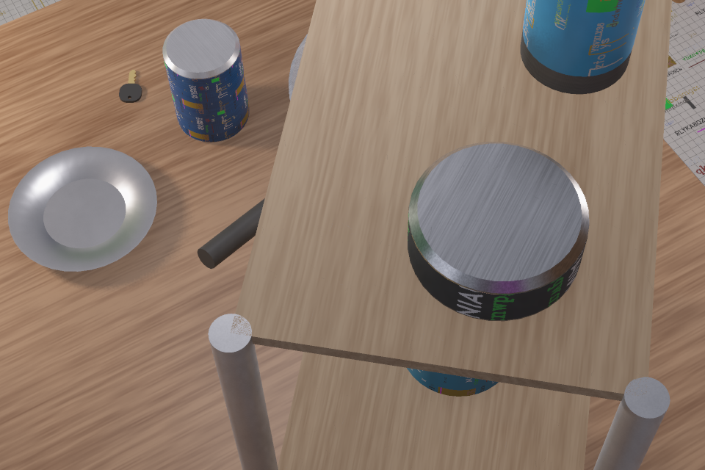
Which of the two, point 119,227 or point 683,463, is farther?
point 119,227

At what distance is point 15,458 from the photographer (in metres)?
1.090

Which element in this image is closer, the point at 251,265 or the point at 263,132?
the point at 251,265

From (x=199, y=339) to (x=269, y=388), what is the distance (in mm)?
83

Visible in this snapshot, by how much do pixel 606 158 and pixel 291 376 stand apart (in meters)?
0.544

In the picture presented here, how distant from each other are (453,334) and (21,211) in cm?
72.4

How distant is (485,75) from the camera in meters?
0.673

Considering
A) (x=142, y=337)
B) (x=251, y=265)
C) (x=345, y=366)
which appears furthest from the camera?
(x=142, y=337)

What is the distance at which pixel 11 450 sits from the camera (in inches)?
43.06

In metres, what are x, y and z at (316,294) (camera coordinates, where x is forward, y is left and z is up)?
(0.604, 0.017, -0.029)

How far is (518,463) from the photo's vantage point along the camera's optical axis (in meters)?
0.813

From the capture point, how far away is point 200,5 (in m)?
1.361

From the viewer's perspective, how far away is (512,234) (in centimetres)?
57.8

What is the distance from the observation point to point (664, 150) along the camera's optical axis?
1.249 metres

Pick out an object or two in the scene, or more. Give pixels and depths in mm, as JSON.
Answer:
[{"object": "can", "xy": [206, 79], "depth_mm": 1175}]

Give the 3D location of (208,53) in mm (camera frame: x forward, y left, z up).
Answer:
(1183, 136, 171)

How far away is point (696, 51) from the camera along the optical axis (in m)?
2.152

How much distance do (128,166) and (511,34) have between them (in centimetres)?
63.0
